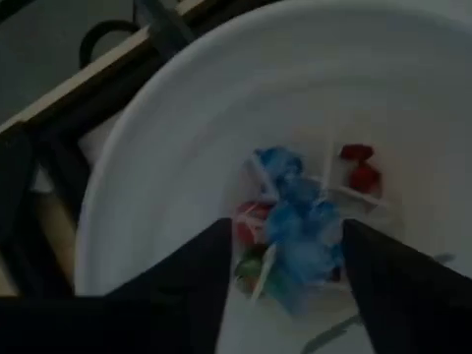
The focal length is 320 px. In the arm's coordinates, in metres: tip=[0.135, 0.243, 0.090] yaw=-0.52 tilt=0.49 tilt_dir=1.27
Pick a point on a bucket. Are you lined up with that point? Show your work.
Bucket: pixel (380, 74)
Spot straight below the gripper: (296, 230)
Gap right in the image ~ 0.033 m
Gap up in the image ~ 0.058 m
Image right, in the arm's axes = (cos(yaw), sin(yaw)) = (cos(-0.52), sin(-0.52)) = (0.868, -0.497)
Image up, in the arm's axes = (-sin(yaw), cos(yaw)) = (0.497, 0.868)
Move = gap right * image right + gap up * image up = 0.033 * (0.868, -0.497) + 0.058 * (0.497, 0.868) = (0.057, 0.034) m
New position = tip + move = (0.135, 0.243) + (0.057, 0.034) = (0.192, 0.277) m
Length of the move = sqrt(0.057**2 + 0.034**2) = 0.066 m
Lined up (within 0.02 m)? 0.066 >= 0.02, so no
